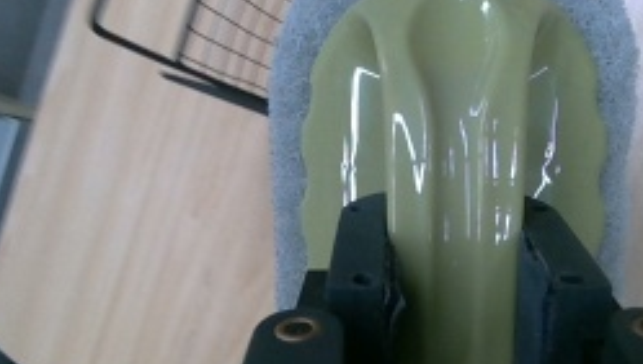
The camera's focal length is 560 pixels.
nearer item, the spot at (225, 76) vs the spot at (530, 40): The spot at (530, 40)
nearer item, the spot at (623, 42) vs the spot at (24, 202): The spot at (623, 42)
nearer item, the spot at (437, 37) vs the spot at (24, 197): The spot at (437, 37)
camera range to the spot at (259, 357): 67 mm
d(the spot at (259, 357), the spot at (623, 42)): 93 mm
